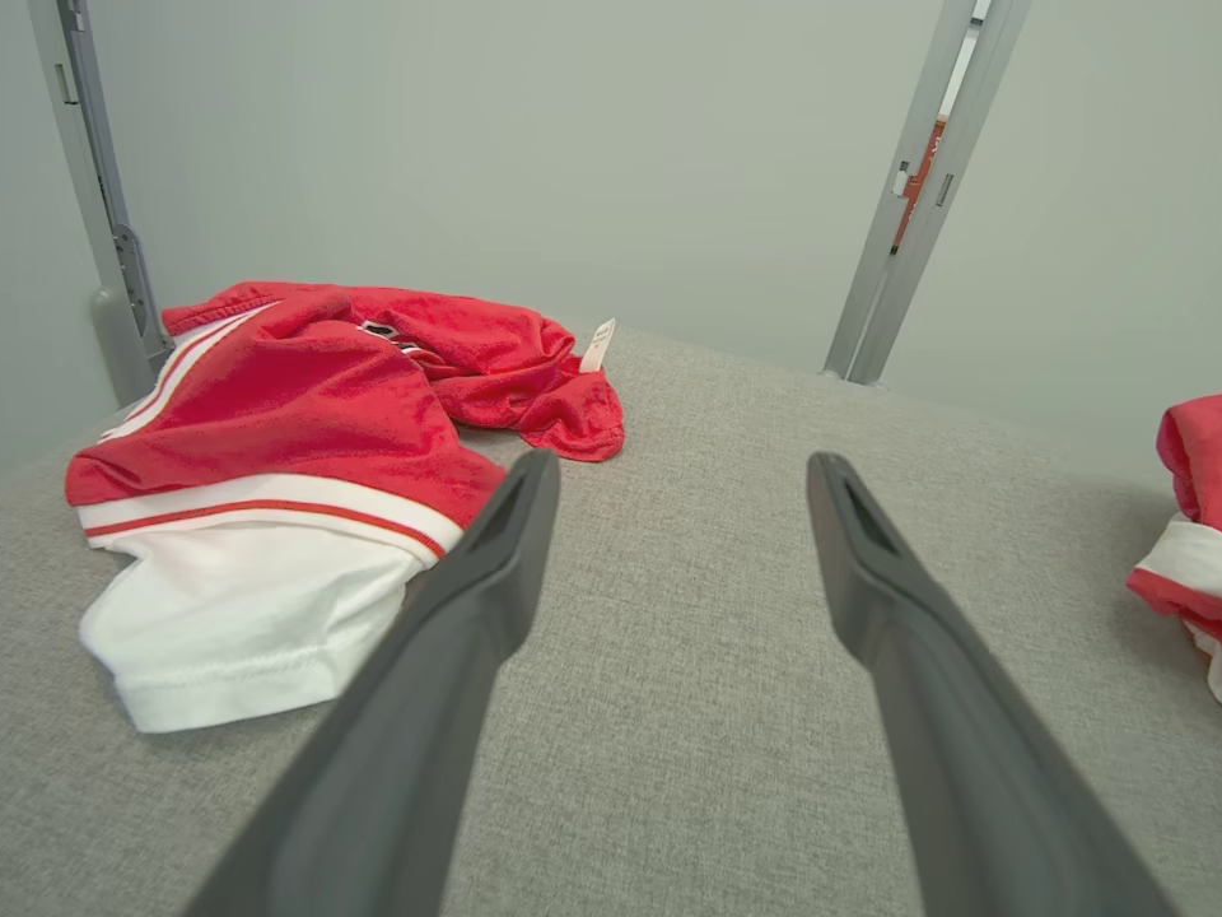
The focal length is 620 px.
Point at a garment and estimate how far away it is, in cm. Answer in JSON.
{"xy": [287, 485], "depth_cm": 23.4}
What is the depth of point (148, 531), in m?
0.230
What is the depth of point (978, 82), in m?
0.647
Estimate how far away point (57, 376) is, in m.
0.628
